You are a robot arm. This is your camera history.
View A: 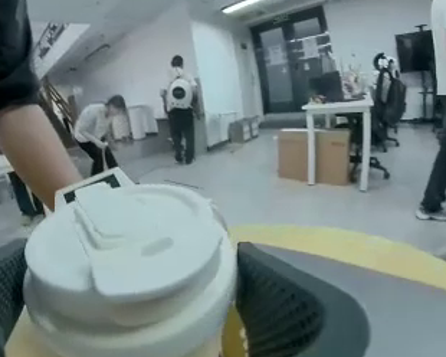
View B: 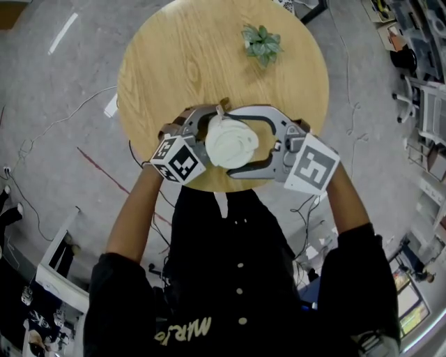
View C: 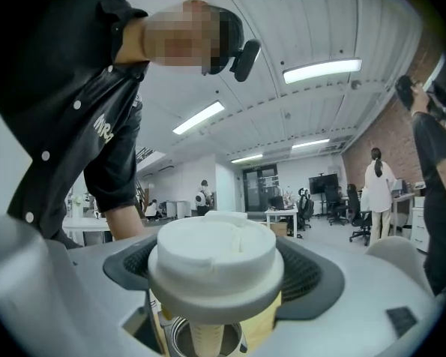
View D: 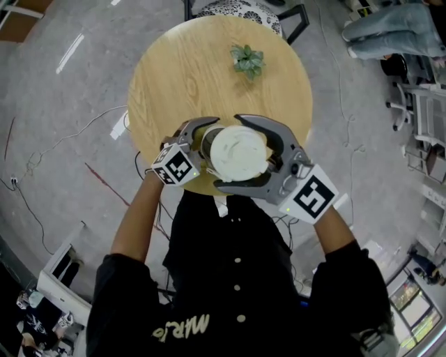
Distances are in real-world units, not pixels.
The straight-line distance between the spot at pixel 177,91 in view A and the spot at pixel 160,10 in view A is 1.96 meters.
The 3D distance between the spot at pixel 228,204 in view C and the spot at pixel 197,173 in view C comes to 1.85 meters.
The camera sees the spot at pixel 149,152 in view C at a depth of 5.43 meters.
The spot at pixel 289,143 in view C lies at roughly 3.64 meters from the camera.
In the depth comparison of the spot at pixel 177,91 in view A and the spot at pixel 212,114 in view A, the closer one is the spot at pixel 177,91 in view A.
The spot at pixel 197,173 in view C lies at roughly 4.67 meters from the camera.
